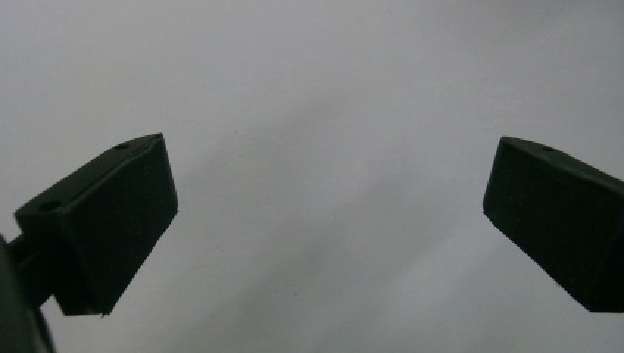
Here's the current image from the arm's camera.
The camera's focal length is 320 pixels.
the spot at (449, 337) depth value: 13.7 cm
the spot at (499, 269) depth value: 14.9 cm
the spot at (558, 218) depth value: 7.1 cm
